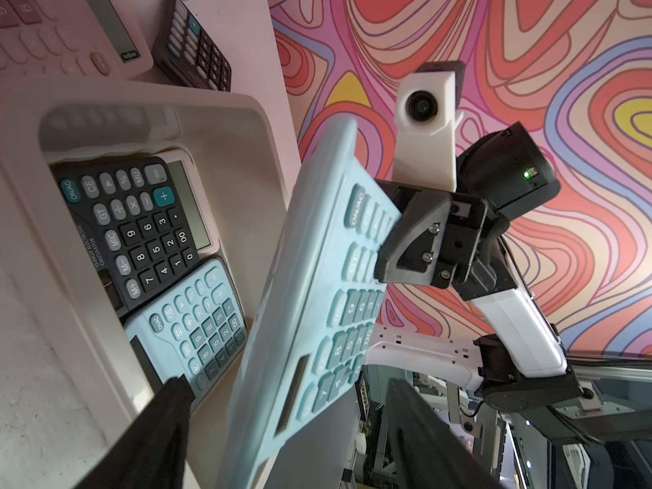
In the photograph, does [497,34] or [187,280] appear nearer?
[187,280]

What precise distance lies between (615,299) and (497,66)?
1.724ft

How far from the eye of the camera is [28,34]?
0.188 metres

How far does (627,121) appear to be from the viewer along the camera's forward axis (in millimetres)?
539

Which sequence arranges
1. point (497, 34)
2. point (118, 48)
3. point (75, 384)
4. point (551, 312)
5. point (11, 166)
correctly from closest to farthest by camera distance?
point (11, 166) → point (75, 384) → point (118, 48) → point (497, 34) → point (551, 312)

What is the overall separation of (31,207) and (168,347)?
18.6 centimetres

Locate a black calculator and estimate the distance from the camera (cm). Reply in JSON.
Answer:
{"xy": [139, 229], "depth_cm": 23.2}

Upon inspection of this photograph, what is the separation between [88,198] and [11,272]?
0.244 feet

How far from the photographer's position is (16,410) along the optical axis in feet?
0.606

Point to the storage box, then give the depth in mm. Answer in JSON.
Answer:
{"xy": [21, 139], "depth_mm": 98}

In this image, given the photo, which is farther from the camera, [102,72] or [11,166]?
[102,72]

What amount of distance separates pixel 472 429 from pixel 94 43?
3.593 ft

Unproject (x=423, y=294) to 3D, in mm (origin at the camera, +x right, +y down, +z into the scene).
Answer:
(263, 126, 778)

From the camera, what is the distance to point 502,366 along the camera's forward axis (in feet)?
1.462

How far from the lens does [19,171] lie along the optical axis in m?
0.097

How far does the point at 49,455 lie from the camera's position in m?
0.201

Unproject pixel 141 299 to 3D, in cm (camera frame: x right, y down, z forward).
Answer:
(-16.5, 4.6, 23.1)

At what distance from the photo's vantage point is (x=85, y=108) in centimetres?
12.4

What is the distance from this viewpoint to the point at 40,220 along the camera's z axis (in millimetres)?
103
